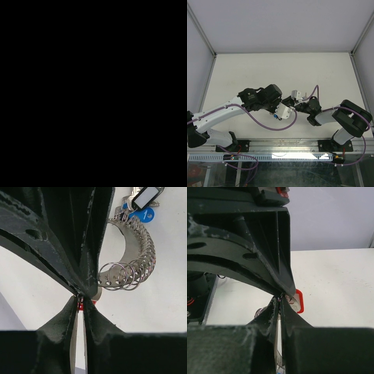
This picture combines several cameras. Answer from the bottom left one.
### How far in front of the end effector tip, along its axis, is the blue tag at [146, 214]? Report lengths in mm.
Something like 153 mm.

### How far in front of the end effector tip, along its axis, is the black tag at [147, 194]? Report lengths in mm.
Something like 165 mm.

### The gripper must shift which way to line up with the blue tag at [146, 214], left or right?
Right, I think.

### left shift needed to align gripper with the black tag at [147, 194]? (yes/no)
No

